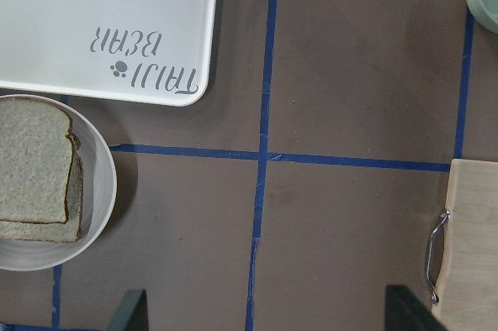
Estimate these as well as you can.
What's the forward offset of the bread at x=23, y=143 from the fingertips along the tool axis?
about 0.275 meters
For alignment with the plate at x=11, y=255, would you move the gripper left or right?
left
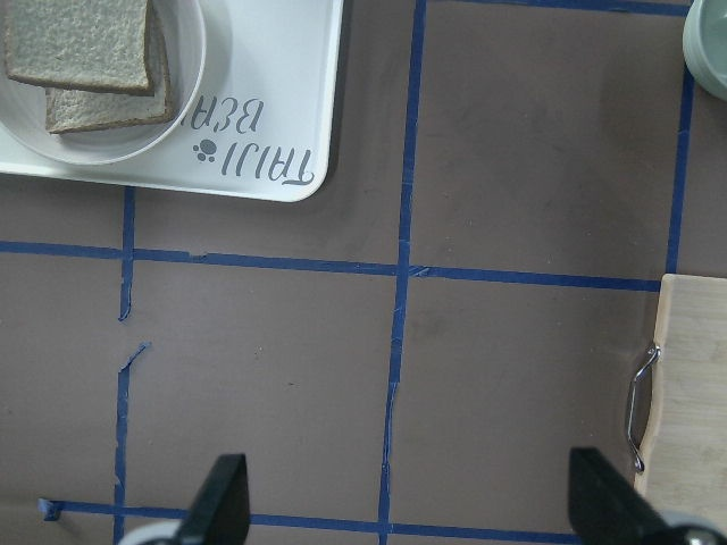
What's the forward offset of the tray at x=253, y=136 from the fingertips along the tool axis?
about 0.314 meters
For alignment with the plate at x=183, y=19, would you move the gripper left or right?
left
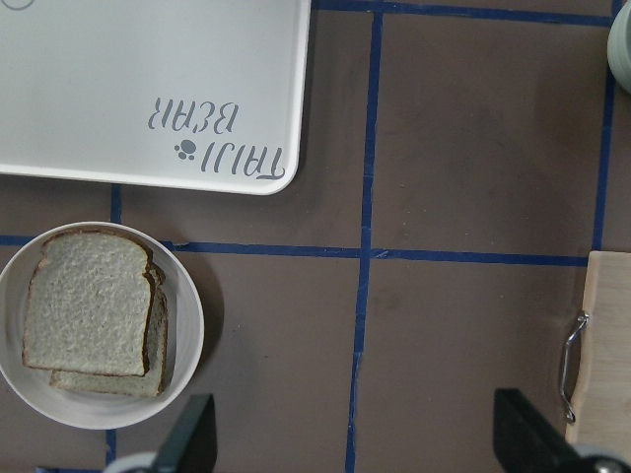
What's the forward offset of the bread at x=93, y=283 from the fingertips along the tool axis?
about 0.243 meters
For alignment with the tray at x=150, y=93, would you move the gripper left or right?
left
